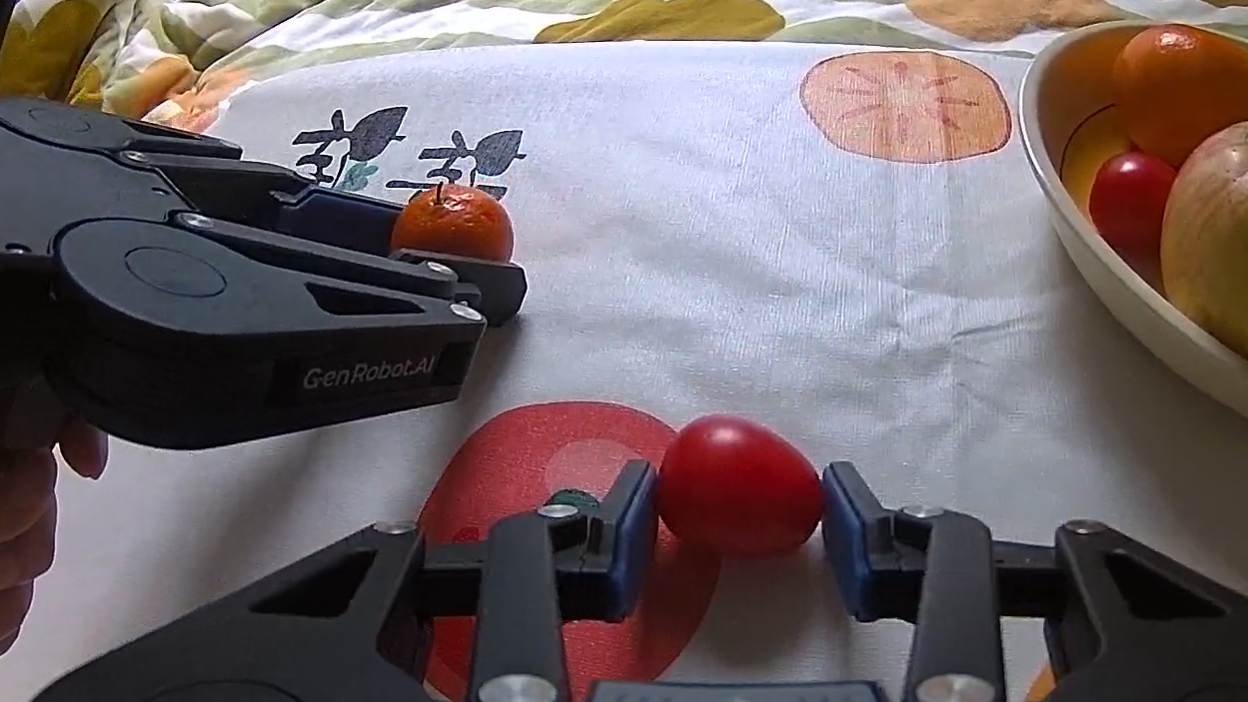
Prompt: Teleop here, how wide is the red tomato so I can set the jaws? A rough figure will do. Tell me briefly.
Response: 3 cm

